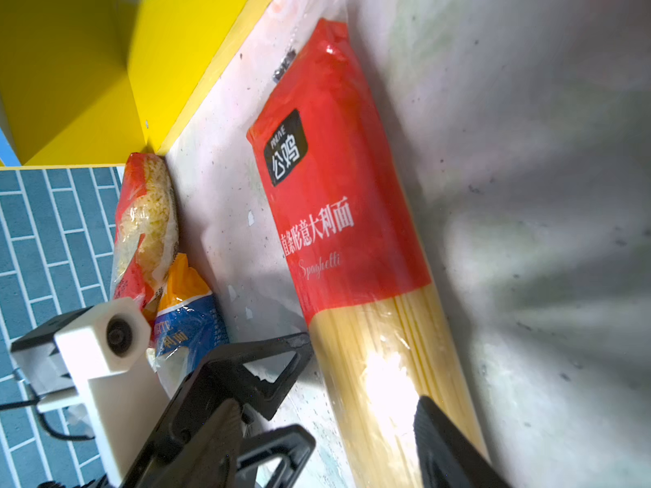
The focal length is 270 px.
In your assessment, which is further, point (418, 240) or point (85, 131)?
point (85, 131)

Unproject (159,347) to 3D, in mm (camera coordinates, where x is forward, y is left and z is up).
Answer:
(331, 204, -119)

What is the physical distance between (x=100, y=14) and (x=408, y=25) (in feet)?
1.386

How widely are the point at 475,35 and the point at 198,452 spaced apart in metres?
0.142

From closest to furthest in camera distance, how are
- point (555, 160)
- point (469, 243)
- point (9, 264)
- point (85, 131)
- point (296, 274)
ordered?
point (555, 160) → point (469, 243) → point (296, 274) → point (85, 131) → point (9, 264)

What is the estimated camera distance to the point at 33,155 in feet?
0.974

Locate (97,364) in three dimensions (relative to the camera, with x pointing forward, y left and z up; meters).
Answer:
(0.121, 0.103, -0.051)

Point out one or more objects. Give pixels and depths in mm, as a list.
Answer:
- red spaghetti pack [343, 220]: 117 mm

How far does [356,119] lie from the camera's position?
0.112 metres

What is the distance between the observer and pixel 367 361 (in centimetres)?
12.0

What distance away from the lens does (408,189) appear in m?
0.121

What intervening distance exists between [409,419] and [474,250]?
69 mm

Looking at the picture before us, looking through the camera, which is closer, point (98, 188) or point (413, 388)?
point (413, 388)

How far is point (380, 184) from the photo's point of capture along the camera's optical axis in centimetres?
11.0

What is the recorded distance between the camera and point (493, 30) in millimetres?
90

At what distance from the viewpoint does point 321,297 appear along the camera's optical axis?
0.439ft

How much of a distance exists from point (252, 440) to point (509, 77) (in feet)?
0.507

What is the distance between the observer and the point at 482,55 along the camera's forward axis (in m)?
0.093
